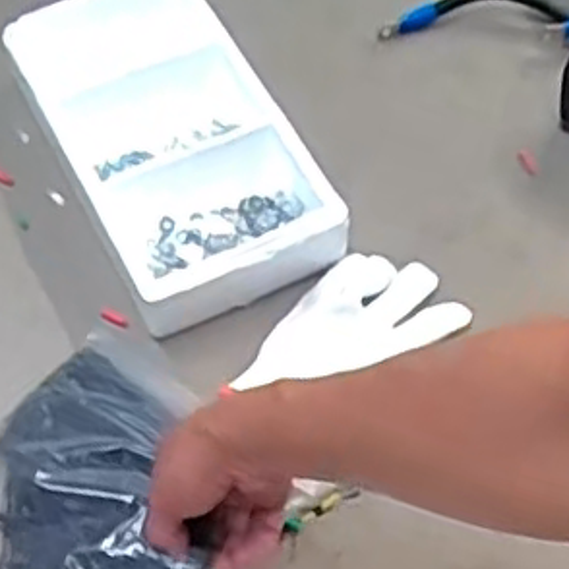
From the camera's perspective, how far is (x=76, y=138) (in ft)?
3.068

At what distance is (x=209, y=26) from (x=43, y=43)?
143 millimetres

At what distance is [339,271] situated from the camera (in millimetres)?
857

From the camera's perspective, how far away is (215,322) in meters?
0.861

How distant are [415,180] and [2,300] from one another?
0.340 metres

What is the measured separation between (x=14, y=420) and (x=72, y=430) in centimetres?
5.0

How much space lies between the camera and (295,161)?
0.882 m

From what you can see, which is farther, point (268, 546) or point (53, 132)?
point (53, 132)

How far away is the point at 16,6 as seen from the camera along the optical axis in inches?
39.84

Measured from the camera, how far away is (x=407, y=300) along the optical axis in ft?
2.773

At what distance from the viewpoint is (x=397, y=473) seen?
0.517m

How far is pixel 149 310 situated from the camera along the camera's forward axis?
83.8cm

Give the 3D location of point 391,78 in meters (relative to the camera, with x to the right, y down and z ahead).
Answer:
(0.091, -0.174, 0.977)

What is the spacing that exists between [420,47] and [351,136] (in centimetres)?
14.3

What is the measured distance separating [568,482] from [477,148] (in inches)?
21.12

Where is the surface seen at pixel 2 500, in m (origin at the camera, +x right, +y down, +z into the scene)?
(-0.192, 0.146, 0.734)

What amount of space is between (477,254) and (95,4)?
15.48 inches

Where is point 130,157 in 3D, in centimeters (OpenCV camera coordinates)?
(-12.9, -10.5, 93.6)

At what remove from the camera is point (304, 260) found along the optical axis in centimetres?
85.1
